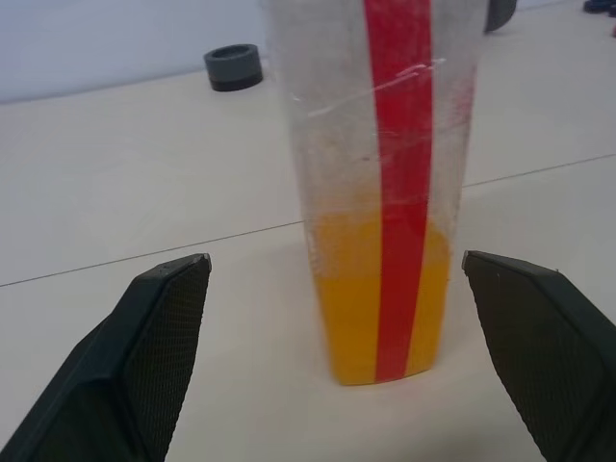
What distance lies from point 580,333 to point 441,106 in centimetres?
5.7

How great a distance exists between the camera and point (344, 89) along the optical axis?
0.285ft

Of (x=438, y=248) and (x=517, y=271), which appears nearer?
(x=517, y=271)

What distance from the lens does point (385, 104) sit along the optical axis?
89mm

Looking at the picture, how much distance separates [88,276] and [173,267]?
0.546 feet

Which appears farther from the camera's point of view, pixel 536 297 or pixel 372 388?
pixel 372 388

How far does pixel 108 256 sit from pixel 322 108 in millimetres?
193

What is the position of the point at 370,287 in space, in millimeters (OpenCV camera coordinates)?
(19, 16, 118)

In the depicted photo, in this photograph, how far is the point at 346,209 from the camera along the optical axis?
4.08 inches

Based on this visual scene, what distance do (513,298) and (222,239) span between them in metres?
0.17

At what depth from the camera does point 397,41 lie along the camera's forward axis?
0.268 ft

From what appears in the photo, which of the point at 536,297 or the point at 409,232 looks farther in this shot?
the point at 409,232

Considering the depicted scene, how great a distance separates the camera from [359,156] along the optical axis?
3.76 inches

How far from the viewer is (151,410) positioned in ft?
0.22

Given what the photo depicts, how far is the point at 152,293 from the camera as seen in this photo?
0.235ft

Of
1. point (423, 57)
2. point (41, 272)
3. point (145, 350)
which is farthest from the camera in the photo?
point (41, 272)

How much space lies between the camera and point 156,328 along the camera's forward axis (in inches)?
2.66

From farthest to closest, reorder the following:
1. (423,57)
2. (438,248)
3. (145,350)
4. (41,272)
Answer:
(41,272)
(438,248)
(423,57)
(145,350)

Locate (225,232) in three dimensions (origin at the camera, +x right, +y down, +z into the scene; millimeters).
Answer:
(-51, -3, 231)

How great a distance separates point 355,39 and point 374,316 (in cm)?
8.2

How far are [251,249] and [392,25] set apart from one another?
153mm

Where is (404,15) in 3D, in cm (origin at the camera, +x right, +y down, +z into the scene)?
(2.0, -4.7, 7.9)

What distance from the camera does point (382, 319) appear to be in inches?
4.98
